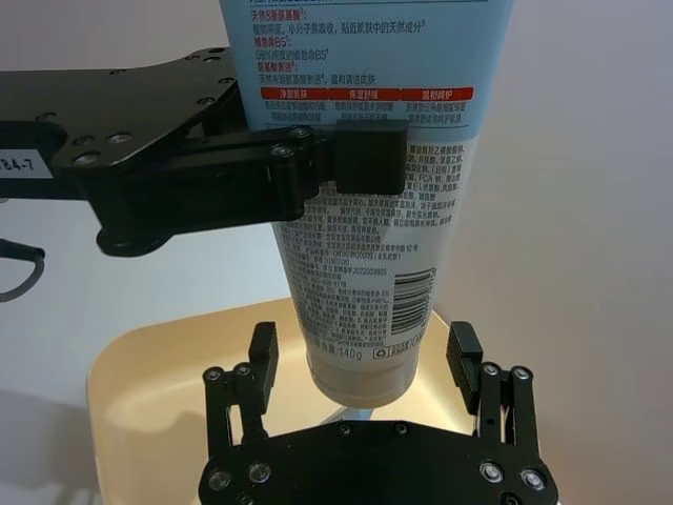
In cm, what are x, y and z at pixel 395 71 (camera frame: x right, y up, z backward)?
(1.1, 3.4, -7.7)

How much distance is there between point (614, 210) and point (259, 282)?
0.395m

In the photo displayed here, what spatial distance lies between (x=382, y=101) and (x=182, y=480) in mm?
362

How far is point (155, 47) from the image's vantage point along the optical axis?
0.538 m

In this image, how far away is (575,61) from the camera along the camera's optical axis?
328 millimetres

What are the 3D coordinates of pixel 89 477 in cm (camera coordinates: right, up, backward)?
(-19.4, -17.5, -31.9)

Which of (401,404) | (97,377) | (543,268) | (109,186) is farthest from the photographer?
(401,404)

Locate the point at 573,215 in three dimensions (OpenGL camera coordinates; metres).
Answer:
(0.196, 0.031, -0.343)

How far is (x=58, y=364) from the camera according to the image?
379mm

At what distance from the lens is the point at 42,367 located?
0.373 m

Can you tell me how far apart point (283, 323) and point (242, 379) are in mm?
306

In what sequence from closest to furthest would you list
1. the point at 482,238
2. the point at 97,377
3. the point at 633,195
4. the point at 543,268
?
the point at 633,195
the point at 97,377
the point at 543,268
the point at 482,238

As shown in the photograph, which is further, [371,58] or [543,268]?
[543,268]

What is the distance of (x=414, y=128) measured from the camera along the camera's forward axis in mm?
84

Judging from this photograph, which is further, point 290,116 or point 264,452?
point 264,452

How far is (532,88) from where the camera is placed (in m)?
0.358

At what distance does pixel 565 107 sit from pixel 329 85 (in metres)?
0.331

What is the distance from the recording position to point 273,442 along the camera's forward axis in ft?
0.382

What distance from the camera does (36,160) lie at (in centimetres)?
9.8

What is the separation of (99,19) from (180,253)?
30.2 centimetres

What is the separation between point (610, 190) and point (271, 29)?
329 millimetres

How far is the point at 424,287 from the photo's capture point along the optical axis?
111 millimetres

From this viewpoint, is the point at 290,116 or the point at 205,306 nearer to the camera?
the point at 290,116
